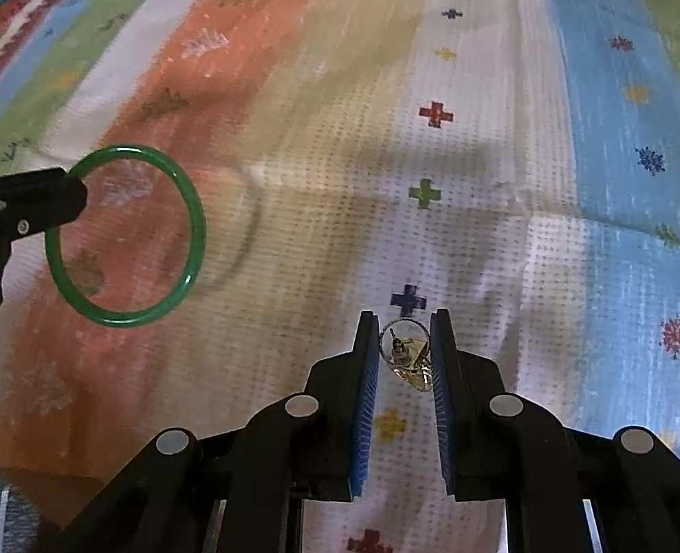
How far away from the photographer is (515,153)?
21.4 centimetres

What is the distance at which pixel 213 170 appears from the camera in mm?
238

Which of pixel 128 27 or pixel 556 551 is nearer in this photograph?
pixel 556 551

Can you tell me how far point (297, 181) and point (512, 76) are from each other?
156 millimetres

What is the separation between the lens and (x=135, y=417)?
0.191 m

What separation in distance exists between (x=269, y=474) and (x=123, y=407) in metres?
0.167

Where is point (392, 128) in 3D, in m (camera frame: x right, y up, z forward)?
(0.029, 0.084, 0.230)

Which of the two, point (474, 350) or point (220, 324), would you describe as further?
point (220, 324)

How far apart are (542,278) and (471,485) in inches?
5.66

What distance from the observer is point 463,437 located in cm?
7.5

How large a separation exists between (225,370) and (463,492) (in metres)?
0.147

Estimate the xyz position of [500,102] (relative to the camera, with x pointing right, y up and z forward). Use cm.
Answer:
(9.6, 10.6, 22.9)

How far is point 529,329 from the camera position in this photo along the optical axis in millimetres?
178

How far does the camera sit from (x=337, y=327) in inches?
7.63

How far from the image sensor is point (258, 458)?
6.9 cm

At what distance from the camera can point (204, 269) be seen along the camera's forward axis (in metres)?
0.215

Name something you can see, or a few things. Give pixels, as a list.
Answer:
- hoop (196, 234)
